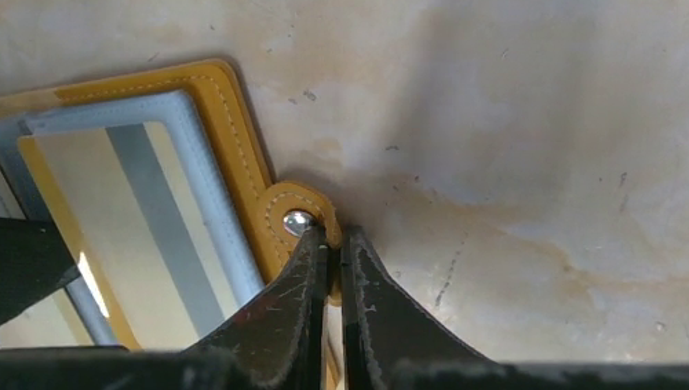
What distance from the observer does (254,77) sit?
0.140m

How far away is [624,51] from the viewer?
0.105 m

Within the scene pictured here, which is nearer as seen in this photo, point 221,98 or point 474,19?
point 474,19

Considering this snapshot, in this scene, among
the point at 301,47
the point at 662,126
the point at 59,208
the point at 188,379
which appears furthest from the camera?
the point at 59,208

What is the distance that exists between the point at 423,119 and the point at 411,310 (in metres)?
0.050

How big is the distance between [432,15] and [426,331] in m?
0.063

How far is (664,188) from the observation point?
0.377 ft

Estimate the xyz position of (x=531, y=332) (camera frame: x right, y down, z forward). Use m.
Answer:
(0.045, 0.033, 0.145)

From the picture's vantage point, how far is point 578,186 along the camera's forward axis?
0.122 m

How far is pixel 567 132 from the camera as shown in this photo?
0.383ft

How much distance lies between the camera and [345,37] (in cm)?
12.6

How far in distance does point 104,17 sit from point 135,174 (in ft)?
0.134

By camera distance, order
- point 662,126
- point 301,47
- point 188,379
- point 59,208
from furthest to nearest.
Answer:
1. point 59,208
2. point 301,47
3. point 662,126
4. point 188,379

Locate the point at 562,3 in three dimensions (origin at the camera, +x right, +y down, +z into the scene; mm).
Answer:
(40, -35, 105)

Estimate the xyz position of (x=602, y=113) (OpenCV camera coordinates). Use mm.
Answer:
(50, -16, 112)

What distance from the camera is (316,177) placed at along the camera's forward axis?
147 millimetres

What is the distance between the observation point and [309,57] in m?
0.131

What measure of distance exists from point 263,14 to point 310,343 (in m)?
0.079

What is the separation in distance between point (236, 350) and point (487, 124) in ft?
0.236

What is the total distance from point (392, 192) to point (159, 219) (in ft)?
0.212

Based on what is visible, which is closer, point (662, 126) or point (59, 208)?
point (662, 126)

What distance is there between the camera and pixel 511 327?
0.147 m

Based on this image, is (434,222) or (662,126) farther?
(434,222)
